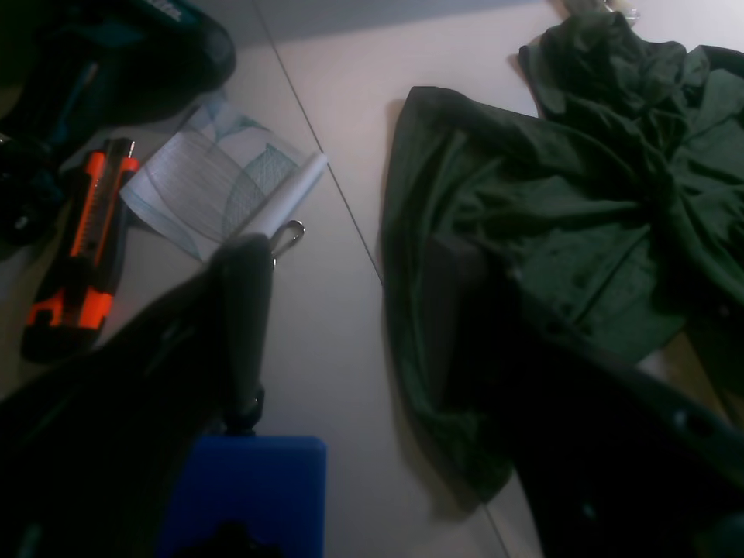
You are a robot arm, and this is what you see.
As far as I can tell, the orange utility knife near [67, 318] is 9.9 inches from the camera.
In real life, the orange utility knife near [67, 318] is about 6.2 inches long.
